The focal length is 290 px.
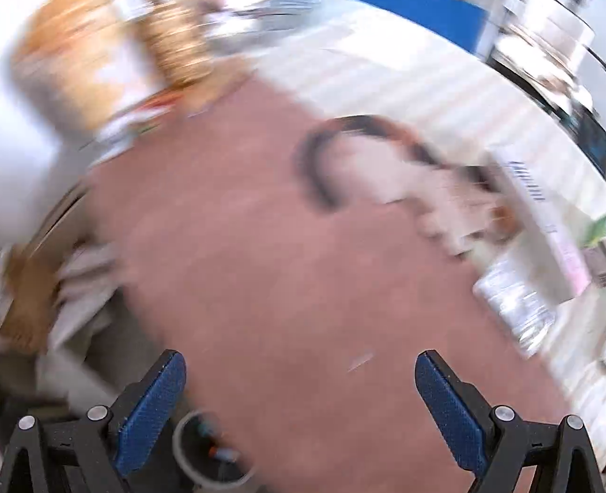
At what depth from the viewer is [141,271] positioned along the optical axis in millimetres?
298

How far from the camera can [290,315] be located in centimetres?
27.0

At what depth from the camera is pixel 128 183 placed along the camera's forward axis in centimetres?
34.6

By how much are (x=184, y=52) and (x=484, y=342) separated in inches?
22.01

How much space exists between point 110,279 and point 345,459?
1.860 ft

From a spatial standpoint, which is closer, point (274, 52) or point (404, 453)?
point (404, 453)

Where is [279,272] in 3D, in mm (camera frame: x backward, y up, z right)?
(-286, -26, -24)

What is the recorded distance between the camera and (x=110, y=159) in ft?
1.214

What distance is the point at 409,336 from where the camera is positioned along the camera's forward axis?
0.255 m

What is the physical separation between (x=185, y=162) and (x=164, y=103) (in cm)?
13.5

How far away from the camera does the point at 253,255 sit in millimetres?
294

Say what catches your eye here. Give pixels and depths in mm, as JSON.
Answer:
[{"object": "crumpled packet", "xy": [514, 305], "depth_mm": 254}, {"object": "table cover", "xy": [278, 279], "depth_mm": 284}]

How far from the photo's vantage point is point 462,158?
323mm

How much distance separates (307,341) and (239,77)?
15.89 inches

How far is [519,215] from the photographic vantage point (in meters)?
0.283

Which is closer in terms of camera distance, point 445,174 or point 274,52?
point 445,174

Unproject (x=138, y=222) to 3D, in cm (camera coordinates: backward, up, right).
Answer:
(-32.1, 3.3, -20.6)
